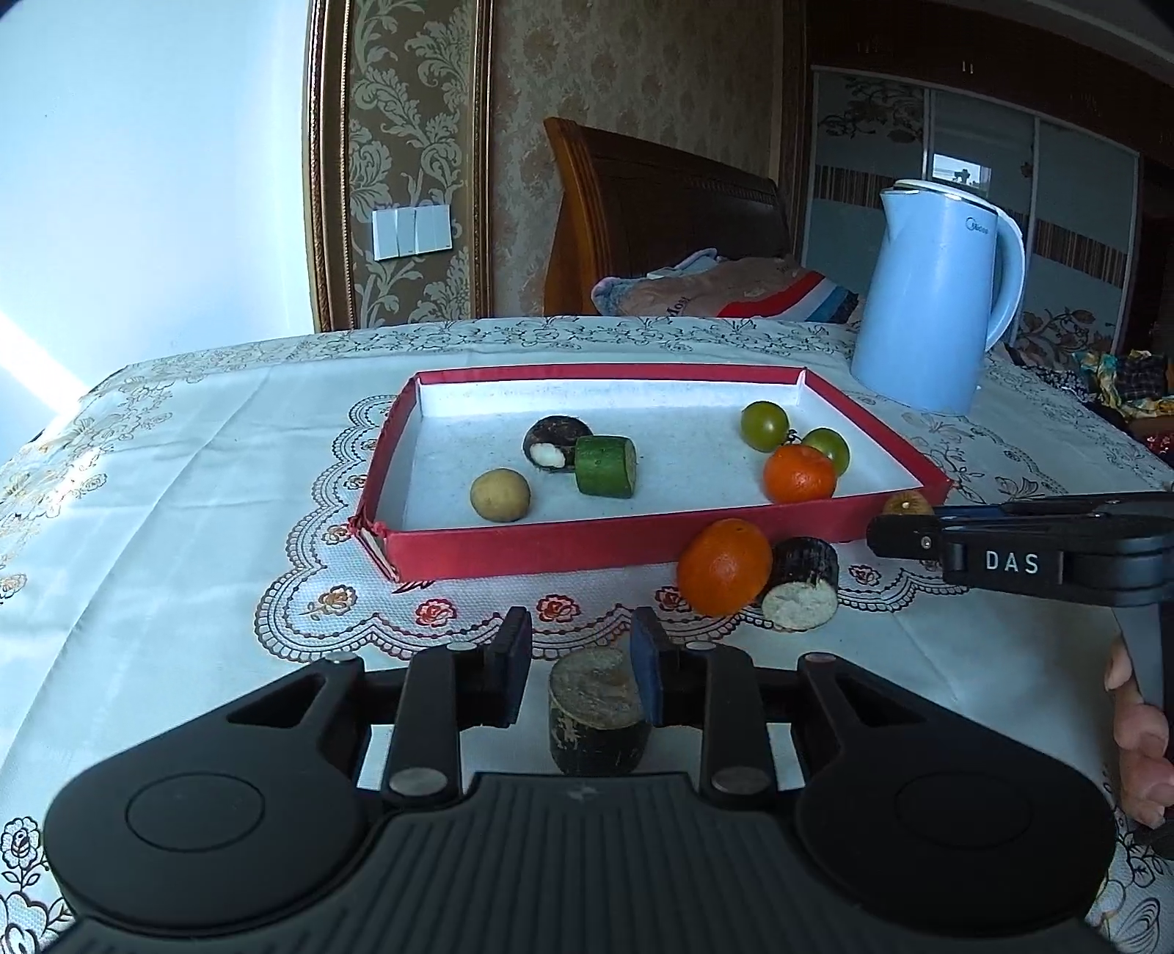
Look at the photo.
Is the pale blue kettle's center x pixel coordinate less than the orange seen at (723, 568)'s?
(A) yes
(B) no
(B)
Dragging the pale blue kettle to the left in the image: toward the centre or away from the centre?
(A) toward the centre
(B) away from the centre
(A)
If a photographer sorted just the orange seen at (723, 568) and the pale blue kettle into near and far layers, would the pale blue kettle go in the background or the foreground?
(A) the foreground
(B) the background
(B)
